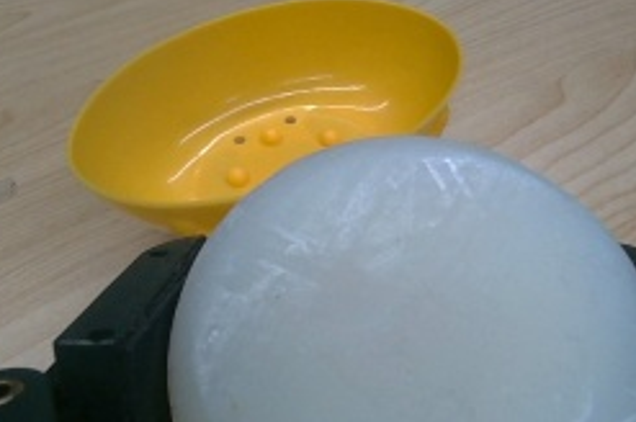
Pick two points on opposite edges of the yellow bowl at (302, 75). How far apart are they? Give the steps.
Real size: about 12.5 cm
Edge pixels: (83, 180), (443, 26)
Size in pixels = sqrt((443 - 83)^2 + (180 - 26)^2) = 392 px
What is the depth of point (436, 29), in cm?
18.9
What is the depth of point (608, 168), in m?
0.235
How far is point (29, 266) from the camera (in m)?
0.194
